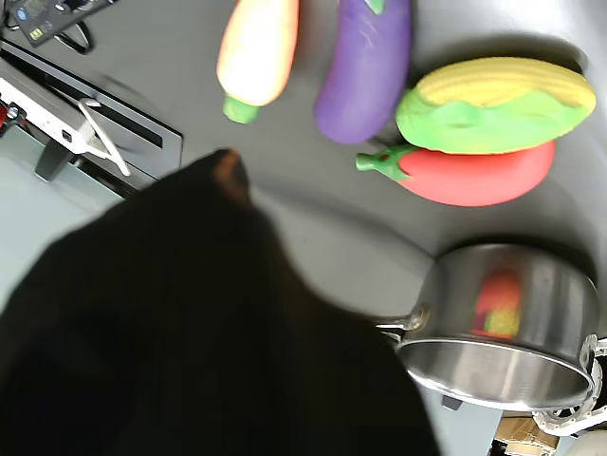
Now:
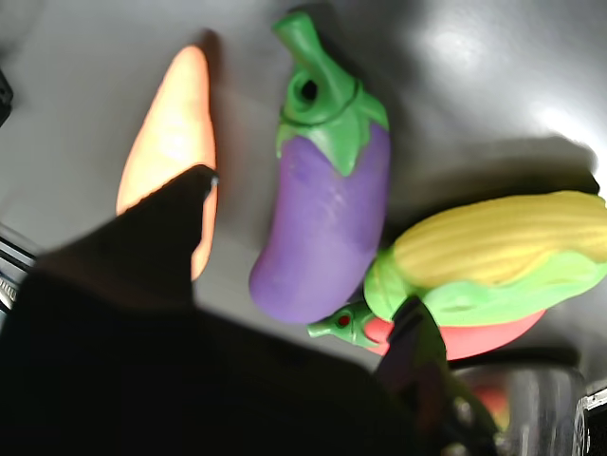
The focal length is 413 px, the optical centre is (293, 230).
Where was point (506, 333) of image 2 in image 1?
[511, 184]
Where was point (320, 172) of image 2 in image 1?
[362, 12]
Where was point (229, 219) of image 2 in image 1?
[304, 64]
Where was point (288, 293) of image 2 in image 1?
[339, 107]
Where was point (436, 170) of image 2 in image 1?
[450, 34]
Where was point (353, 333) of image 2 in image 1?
[390, 166]
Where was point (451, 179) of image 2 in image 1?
[461, 42]
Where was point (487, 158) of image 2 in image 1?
[485, 29]
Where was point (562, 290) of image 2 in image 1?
[540, 124]
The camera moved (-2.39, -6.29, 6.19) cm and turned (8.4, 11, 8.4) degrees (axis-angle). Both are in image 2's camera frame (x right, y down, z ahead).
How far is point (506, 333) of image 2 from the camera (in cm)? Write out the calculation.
Same point in image 1: (511, 184)
Lens distortion: too large to triangulate
Depth ~ 18.0 cm
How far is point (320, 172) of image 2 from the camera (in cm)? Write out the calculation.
Same point in image 1: (362, 12)
Lens distortion: too large to triangulate
Depth ~ 12.8 cm
